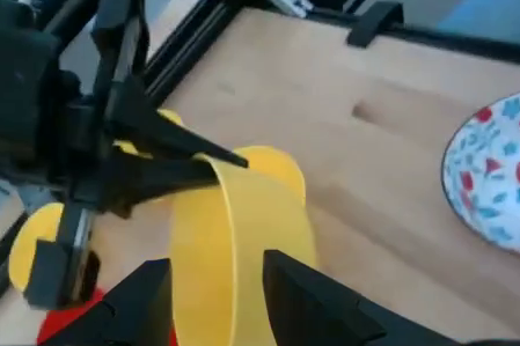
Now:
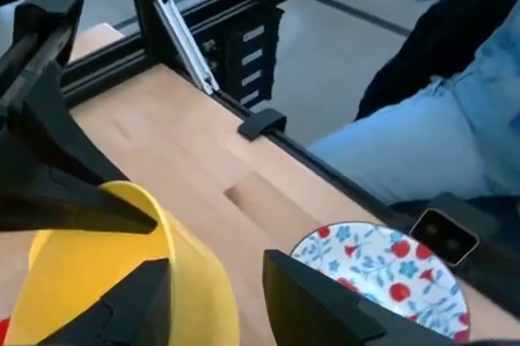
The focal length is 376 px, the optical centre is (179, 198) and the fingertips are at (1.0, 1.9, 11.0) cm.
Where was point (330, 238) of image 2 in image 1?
[495, 120]
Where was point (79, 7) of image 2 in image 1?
[139, 0]
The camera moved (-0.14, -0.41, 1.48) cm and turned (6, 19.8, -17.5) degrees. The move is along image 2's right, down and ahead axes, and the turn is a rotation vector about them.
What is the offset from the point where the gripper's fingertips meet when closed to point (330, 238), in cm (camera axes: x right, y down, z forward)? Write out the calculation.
In image 1: (495, 120)
Lens distortion: small, but the point shifts too little to triangulate reliably
Depth by eye ≈ 29.7 cm
Right of the camera = (x - centre x) · depth / focal length = (330 - 179) · 29.7 / 376 = 11.9 cm
Down from the camera = (y - centre y) · depth / focal length = (238 - 198) · 29.7 / 376 = 3.2 cm
From the fingertips = (right, down, depth) - fingertips = (11.9, 3.2, 29.7) - (1.0, 1.9, 11.0) = (10.9, 1.3, 18.7) cm
Between the fingers? no
